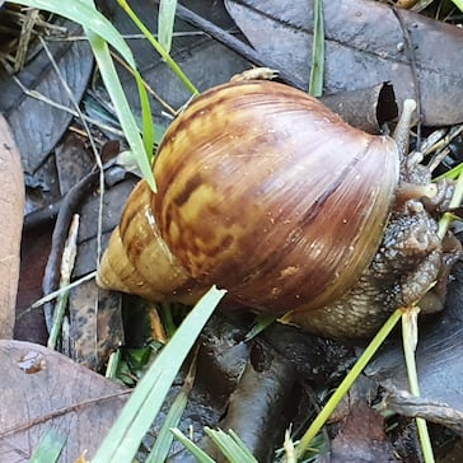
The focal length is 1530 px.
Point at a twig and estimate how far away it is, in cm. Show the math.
Location: (61, 235)
Edge pixels: (47, 328), (92, 171)
Size in the image = √((92 − 47)² + (328 − 171)²) = 163 px
Actual size ≈ 4.2 cm
Distance from the camera = focal length × actual size / size in the image = 1530 × 4.2 / 163 = 39.4 cm
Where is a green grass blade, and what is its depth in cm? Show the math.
Location: (124, 106)
Edge pixels: (87, 28), (154, 190)
Size in the image = √((154 − 87)² + (190 − 28)²) = 175 px
Actual size ≈ 3.7 cm
Distance from the camera = focal length × actual size / size in the image = 1530 × 3.7 / 175 = 32.3 cm
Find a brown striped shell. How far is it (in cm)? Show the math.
Location: (256, 202)
Edge pixels: (106, 253), (398, 157)
Size in the image = √((398 − 106)² + (253 − 157)²) = 307 px
Actual size ≈ 7.1 cm
Distance from the camera = focal length × actual size / size in the image = 1530 × 7.1 / 307 = 35.4 cm
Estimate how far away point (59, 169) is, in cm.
40.8
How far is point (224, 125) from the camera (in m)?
0.35
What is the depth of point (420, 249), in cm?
35.9
